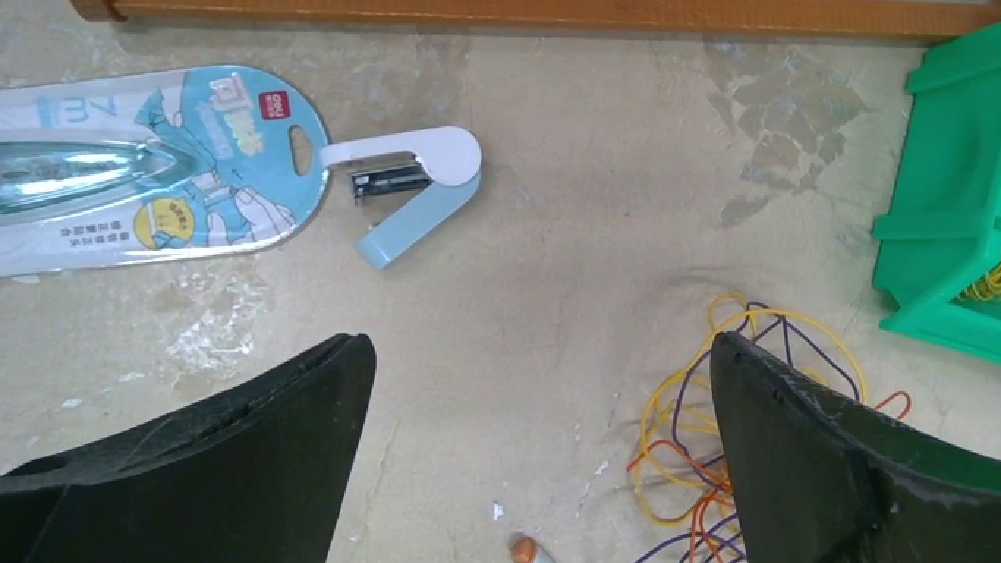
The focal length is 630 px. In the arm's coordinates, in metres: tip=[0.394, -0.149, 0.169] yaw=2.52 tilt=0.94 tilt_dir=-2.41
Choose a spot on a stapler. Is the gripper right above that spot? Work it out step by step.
Stapler: pixel (411, 184)
Where the gripper would land: (461, 319)
Offset right in the image ≈ -0.025 m
Offset up in the image ≈ 0.059 m
Image right, in the arm's axes = (cos(yaw), sin(yaw)) = (cos(2.52), sin(2.52)) = (-0.813, 0.582)
Image up, in the arm's axes = (-sin(yaw), cos(yaw)) = (-0.582, -0.813)
Move = offset right × image right + offset up × image up = -0.025 × (-0.813, 0.582) + 0.059 × (-0.582, -0.813) = (-0.014, -0.063) m
Target = tip + move = (0.394, -0.149) + (-0.014, -0.063) = (0.380, -0.212) m
Length of the move = √((-0.014)² + (-0.063)²) = 0.065 m
Lined up (within 0.02 m)? 0.065 ≥ 0.02, so no
